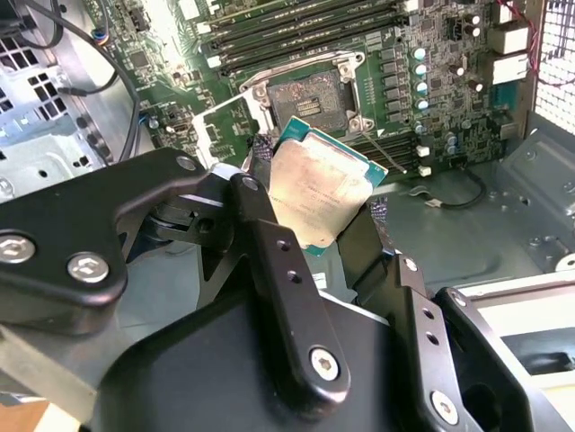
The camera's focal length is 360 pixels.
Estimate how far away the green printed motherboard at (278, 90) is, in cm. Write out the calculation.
Real size ≈ 30.4 cm
Edges: (138, 90), (515, 90)
Size in pixels = 515 - 138 = 377 px
Depth = focal length · real size / size in pixels = 360 · 30.4 / 377 = 29.0 cm
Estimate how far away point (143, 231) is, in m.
0.099
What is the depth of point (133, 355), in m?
0.056
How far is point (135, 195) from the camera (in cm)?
8.2
